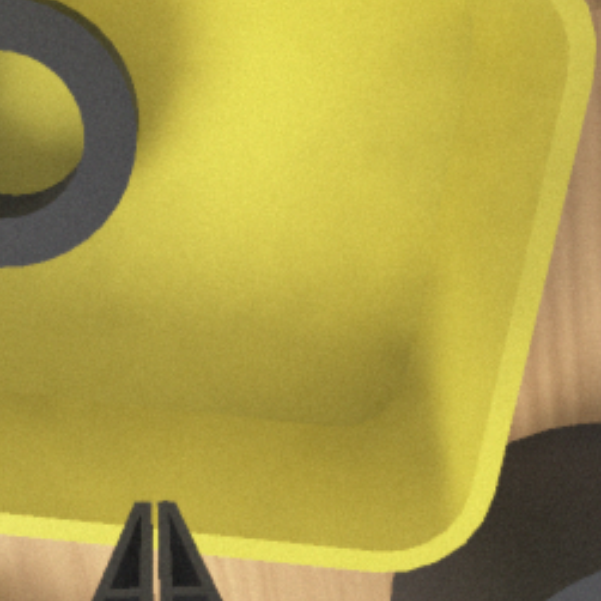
How far do you reckon the point at x=22, y=587 is from the bin seen at x=147, y=360, in inches? 2.7 inches
From where this photo was taken, how far away is the point at x=228, y=535, in inches? 6.9 inches
For the log: distance between the point at x=63, y=312 and the point at x=228, y=535, in inches? 2.5 inches
Could you work out the distance between the point at x=120, y=120 and the point at x=250, y=405, in inches? 3.0 inches
